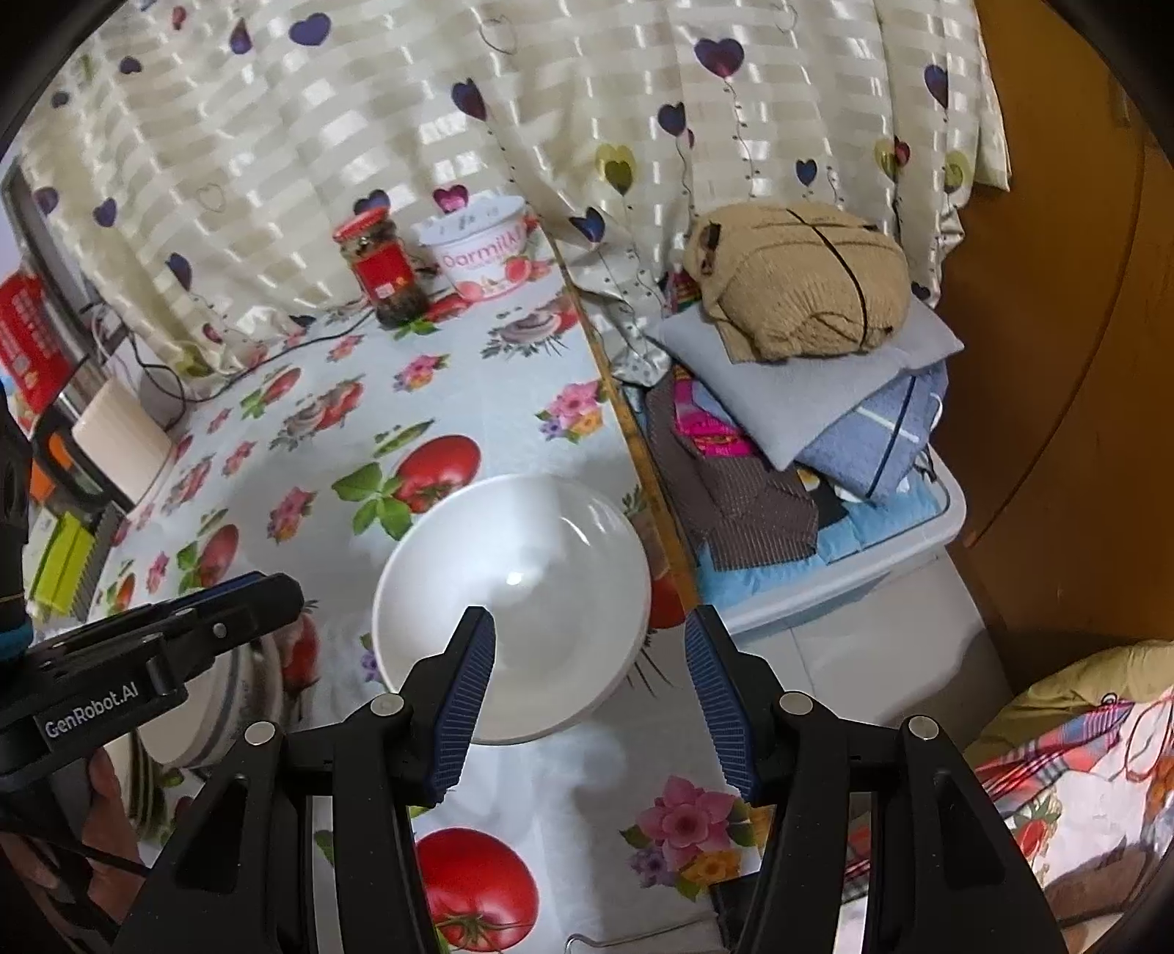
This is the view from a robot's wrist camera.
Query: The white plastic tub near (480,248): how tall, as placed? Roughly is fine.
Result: 0.08 metres
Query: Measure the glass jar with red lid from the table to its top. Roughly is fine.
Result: 0.13 metres
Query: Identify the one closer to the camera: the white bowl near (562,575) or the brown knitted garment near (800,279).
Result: the white bowl
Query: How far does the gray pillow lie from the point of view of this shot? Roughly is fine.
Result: 0.46 metres
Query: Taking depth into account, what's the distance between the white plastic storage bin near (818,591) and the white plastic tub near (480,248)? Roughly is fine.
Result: 0.55 metres
